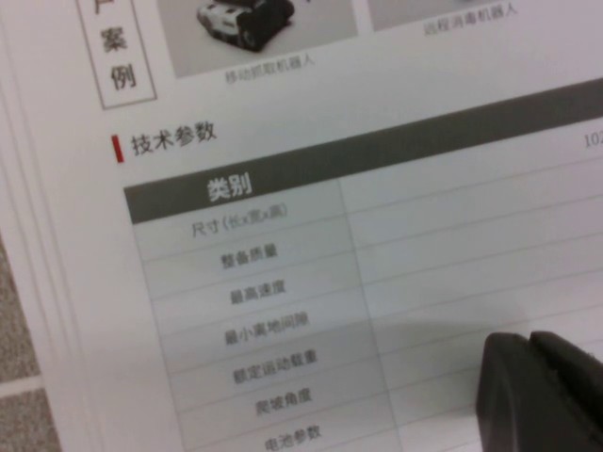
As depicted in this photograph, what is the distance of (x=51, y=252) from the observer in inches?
4.97

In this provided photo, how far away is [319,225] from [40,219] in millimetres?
62

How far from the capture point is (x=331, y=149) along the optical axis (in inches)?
5.10

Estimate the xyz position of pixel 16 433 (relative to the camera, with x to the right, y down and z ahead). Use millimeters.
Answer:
(-62, 44, 127)

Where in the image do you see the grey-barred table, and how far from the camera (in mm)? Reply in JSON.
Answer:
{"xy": [283, 244], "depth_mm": 129}

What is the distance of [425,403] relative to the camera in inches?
5.16

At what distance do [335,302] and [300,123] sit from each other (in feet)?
0.137

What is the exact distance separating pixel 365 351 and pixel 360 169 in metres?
0.042

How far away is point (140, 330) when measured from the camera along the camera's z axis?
0.417 ft

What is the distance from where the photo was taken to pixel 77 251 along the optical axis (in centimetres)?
12.6

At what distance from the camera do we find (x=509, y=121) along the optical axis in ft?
0.432

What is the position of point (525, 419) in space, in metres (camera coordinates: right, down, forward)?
(0.032, 0.026, 0.080)

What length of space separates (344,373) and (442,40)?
80mm

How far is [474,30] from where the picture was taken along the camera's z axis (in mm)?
132

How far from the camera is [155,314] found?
12.7cm
